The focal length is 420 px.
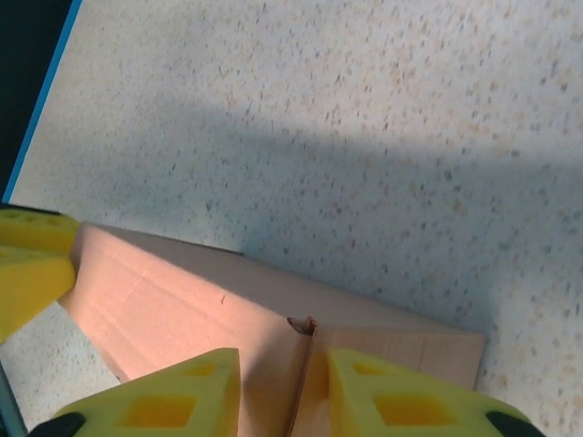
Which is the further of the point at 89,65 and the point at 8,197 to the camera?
the point at 8,197

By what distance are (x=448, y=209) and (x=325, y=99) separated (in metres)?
0.104

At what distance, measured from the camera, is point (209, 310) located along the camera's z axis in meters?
0.112

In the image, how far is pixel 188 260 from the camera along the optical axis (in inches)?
5.76

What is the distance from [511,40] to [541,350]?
0.132 m

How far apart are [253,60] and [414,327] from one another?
23.7cm

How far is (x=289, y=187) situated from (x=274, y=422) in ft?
0.578

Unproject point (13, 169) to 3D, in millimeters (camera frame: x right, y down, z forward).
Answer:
(-451, -79, 656)

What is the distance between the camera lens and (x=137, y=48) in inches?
17.04

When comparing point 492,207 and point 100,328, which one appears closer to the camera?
point 100,328

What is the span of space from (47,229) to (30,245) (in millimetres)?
13

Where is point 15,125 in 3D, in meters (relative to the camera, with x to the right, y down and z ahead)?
(-0.442, -0.148, 0.647)

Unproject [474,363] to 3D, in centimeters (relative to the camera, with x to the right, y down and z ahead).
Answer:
(6.9, 5.5, 16.2)

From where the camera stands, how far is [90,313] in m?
0.163

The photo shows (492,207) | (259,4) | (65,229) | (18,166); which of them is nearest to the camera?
(492,207)

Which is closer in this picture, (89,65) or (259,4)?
(259,4)

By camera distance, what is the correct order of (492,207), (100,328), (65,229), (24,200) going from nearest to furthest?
1. (100,328)
2. (492,207)
3. (65,229)
4. (24,200)

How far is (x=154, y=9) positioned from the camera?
0.429 metres

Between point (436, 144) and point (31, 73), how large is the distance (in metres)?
0.682

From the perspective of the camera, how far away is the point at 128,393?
7.0cm

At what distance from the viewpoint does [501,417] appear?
6.3cm

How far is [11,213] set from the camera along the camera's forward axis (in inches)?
8.27

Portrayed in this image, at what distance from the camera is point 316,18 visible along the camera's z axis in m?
0.271
